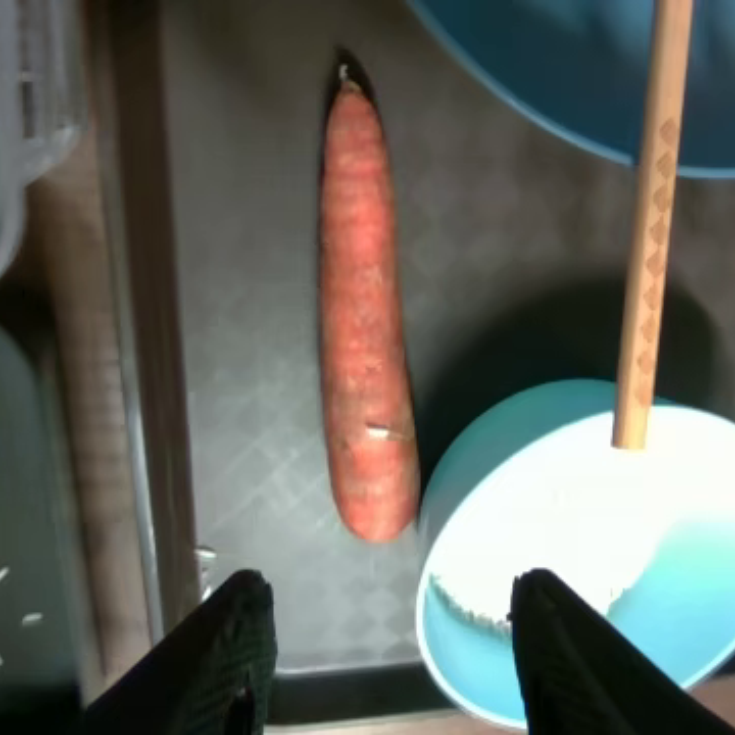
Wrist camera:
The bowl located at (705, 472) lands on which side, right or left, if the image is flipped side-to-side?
left
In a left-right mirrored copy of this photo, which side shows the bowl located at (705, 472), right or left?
left
